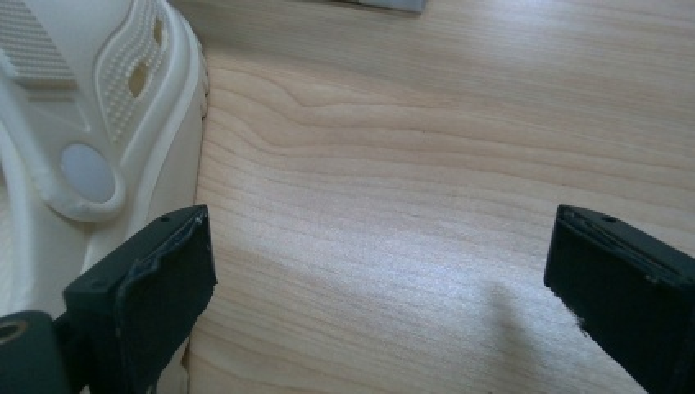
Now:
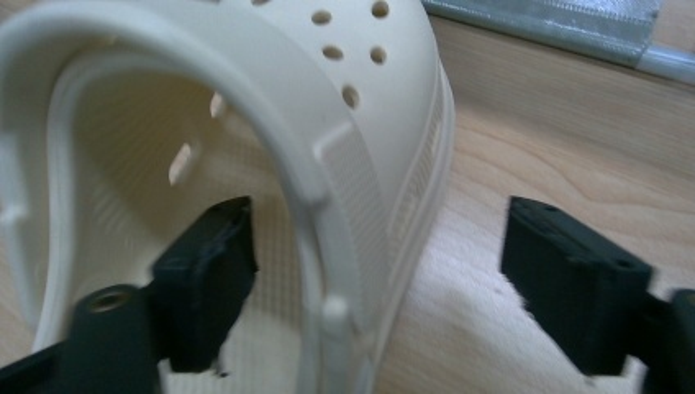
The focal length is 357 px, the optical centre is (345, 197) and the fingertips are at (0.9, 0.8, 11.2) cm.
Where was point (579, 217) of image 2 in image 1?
[292, 120]
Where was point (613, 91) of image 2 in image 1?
[343, 22]
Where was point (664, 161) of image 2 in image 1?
[369, 68]
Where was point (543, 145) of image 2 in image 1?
[275, 70]
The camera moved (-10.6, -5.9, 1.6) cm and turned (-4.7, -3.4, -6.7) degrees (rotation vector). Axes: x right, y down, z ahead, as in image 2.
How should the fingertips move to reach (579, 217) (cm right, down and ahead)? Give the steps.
In image 1: (292, 120)
Lens distortion: small
Corrected for the turn = (292, 120) rotated by (4.7, 3.4, 6.7) degrees = (324, 85)
Shift in x = 324 - 579 = -255 px
Pixels from centre = 324 - 345 = -21 px
Depth = (focal length * move right - pixels from centre * move ahead) / shift = (357 * (-10.6) - (-21) * 1.6) / (-255) = (-3784.2 - (-33.6)) / (-255) = -3750.6 / (-255) = 14.7 cm
Right of the camera = (x - centre x) * depth / focal length = (579 - 345) * 14.7 / 357 = 9.6 cm
Down from the camera = (y - centre y) * depth / focal length = (217 - 197) * 14.7 / 357 = 0.8 cm
From the fingertips = (right, down, depth) - fingertips = (9.6, 0.8, 14.7) - (0.9, 0.8, 11.2) = (8.7, 0.0, 3.5) cm
Between the fingers? no
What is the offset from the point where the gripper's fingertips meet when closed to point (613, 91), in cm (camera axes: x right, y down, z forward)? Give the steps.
In image 1: (343, 22)
Lens distortion: small
Corrected for the turn = (343, 22) rotated by (4.7, 3.4, 6.7) degrees = (388, -14)
Shift in x = 388 - 613 = -225 px
Pixels from centre = 388 - 345 = 43 px
Depth = (focal length * move right - pixels from centre * move ahead) / shift = (357 * (-10.6) - 43 * 1.6) / (-225) = (-3784.2 - 68.8) / (-225) = -3853 / (-225) = 17.1 cm
Right of the camera: about 13.0 cm
Down from the camera: about -5.2 cm
From the fingertips = (right, down, depth) - fingertips = (13.0, -5.2, 17.1) - (0.9, 0.8, 11.2) = (12.1, -6.0, 5.9) cm
Between the fingers? no
